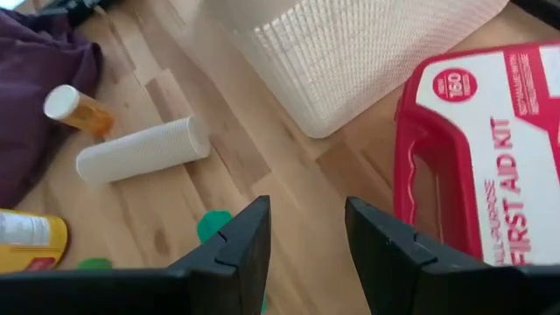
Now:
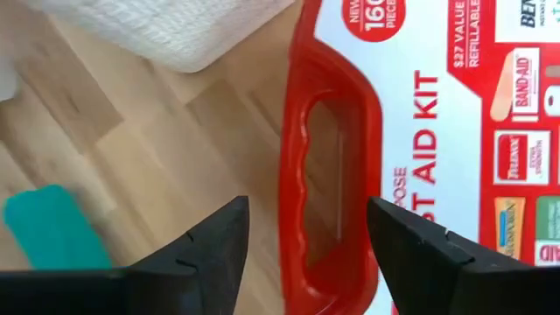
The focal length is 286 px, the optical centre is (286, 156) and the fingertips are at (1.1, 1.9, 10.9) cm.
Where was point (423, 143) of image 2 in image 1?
[505, 164]
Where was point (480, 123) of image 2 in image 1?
[550, 148]
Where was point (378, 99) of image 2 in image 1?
[465, 137]
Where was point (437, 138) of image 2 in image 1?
[516, 160]
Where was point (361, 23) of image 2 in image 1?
[447, 93]
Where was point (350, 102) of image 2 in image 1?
[442, 146]
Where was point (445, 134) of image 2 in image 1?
[521, 157]
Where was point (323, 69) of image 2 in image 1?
[422, 123]
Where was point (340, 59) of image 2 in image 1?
[434, 114]
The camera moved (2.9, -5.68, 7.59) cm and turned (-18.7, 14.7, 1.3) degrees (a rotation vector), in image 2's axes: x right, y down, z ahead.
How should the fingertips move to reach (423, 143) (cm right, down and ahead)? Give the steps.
Same point in image 1: (505, 164)
Lens distortion: small
With the camera's turn undone = (505, 164) rotated by (18.7, -14.7, -1.3) degrees = (411, 70)
Shift in y = 70 - 143 = -73 px
Pixels from centre = 70 - 156 = -86 px
Depth = (focal length · move down - pixels from centre · move ahead) / shift = (286 · (-5.68) - (-86) · 7.59) / (-73) = (-1624.48 - (-652.74)) / (-73) = -971.74 / (-73) = 13.3 cm
Right of the camera = (x - centre x) · depth / focal length = (423 - 286) · 13.3 / 286 = 6.4 cm
Down from the camera = (y - centre y) · depth / focal length = (143 - 156) · 13.3 / 286 = -0.6 cm
Offset = (right, down, depth) - fingertips = (6.4, -0.6, 13.3) - (1.1, 1.9, 10.9) = (5.3, -2.5, 2.4) cm
Would closing now pinch that exact spot? no
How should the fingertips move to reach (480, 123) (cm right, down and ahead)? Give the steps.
Same point in image 1: (550, 148)
Lens distortion: small
With the camera's turn undone = (550, 148) rotated by (18.7, -14.7, -1.3) degrees = (448, 55)
Shift in y = 55 - 123 = -68 px
Pixels from centre = 55 - 156 = -101 px
Depth = (focal length · move down - pixels from centre · move ahead) / shift = (286 · (-5.68) - (-101) · 7.59) / (-68) = (-1624.48 - (-766.59)) / (-68) = -857.89 / (-68) = 12.6 cm
Right of the camera = (x - centre x) · depth / focal length = (480 - 286) · 12.6 / 286 = 8.5 cm
Down from the camera = (y - centre y) · depth / focal length = (123 - 156) · 12.6 / 286 = -1.5 cm
Offset = (right, down, depth) - fingertips = (8.5, -1.5, 12.6) - (1.1, 1.9, 10.9) = (7.4, -3.4, 1.7) cm
Would closing now pinch that exact spot? no
